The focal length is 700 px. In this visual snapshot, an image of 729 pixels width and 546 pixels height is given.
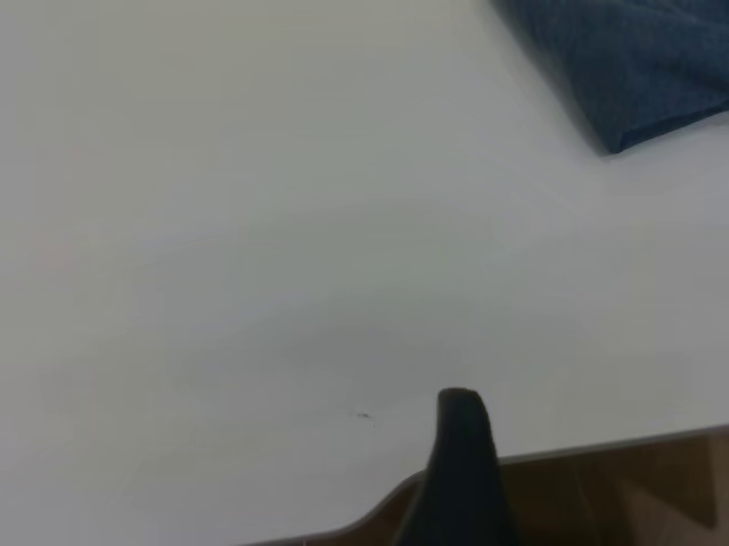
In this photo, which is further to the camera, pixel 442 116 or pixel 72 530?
pixel 442 116

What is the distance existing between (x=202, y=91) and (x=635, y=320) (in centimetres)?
34.9

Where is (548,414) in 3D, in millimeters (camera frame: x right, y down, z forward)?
(100, 76, 397)

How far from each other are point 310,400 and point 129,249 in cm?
16.5

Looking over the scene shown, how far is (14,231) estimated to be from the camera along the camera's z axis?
1.555 ft

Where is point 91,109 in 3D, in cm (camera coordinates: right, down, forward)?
(-20.7, -12.7, 51.9)

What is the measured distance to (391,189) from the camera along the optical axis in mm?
491

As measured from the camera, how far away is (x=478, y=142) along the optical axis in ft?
1.677

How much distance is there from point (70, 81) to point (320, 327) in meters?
0.284

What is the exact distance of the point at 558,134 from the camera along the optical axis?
513mm

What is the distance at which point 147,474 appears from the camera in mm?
387

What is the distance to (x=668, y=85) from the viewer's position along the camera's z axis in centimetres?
48.4

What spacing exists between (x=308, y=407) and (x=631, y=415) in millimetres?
183

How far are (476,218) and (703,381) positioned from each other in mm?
171

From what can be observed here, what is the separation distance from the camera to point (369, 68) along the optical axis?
0.549m

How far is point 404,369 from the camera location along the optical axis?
16.37 inches

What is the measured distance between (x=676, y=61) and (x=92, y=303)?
42.2 cm

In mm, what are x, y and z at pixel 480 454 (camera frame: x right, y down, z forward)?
(16, 25, 101)

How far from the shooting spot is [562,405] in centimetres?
39.9
